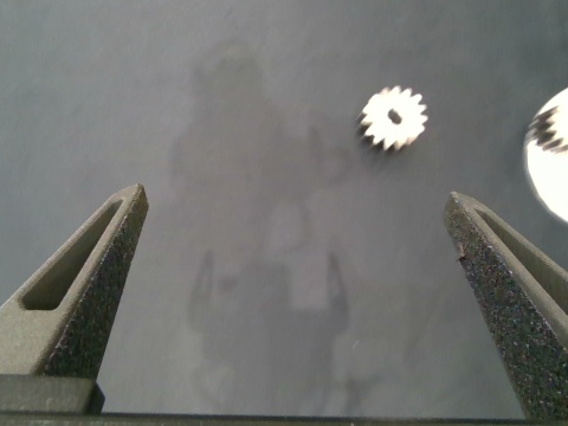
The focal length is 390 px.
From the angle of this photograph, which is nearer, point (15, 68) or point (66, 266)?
point (66, 266)

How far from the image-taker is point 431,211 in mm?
346

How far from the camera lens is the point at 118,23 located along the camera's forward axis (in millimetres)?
344

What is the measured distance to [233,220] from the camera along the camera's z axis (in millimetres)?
335

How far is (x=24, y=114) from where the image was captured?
0.330 m

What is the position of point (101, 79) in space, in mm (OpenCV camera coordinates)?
(-166, -121, 337)

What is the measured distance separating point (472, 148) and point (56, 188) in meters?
0.373

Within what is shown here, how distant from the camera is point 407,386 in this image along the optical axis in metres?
0.331

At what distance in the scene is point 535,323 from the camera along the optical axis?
84mm

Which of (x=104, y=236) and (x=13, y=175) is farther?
(x=13, y=175)

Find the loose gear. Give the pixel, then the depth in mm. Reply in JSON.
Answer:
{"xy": [394, 118], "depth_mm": 330}

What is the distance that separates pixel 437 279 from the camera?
0.341 m

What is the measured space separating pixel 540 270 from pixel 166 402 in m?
0.310

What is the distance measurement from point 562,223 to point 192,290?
1.092 feet

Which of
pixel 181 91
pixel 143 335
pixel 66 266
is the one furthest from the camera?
pixel 181 91

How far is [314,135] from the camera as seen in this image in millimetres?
346

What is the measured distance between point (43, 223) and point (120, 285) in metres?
0.277

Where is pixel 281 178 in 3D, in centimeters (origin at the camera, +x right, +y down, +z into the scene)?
(-0.3, -3.1, 34.1)
